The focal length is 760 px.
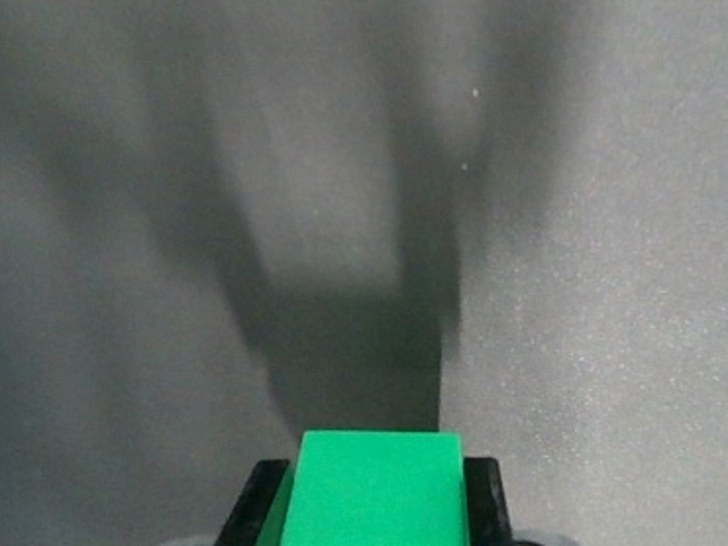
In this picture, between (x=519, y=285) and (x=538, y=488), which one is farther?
(x=538, y=488)

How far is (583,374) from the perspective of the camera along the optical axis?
17.9 centimetres

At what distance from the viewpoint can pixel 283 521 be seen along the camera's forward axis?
15.0 centimetres

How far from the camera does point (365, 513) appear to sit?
0.141m

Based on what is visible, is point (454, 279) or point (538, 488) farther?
point (538, 488)

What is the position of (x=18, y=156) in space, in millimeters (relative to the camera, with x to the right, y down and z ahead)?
(-74, -25, 169)

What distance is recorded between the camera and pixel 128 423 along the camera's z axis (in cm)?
20.2

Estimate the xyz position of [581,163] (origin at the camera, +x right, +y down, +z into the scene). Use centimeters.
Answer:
(4.5, -2.3, 15.5)

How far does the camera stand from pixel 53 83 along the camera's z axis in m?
0.160

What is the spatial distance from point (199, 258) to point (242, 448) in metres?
0.056

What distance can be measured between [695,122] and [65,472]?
0.594 feet

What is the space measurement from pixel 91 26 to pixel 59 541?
0.486ft

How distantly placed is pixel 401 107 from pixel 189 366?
8.4cm

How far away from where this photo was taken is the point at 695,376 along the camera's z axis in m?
0.176

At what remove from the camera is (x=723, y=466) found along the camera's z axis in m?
0.188

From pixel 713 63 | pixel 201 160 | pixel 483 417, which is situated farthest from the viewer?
pixel 483 417

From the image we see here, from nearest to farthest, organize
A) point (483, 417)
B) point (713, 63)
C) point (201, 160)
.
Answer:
point (713, 63)
point (201, 160)
point (483, 417)

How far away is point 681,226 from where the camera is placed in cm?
15.9

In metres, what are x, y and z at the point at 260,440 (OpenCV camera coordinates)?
(-0.026, 0.043, 0.200)

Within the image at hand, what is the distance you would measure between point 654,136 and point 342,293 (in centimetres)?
7.6

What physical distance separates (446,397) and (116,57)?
10.7cm

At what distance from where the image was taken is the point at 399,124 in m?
0.156

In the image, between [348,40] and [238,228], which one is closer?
[348,40]
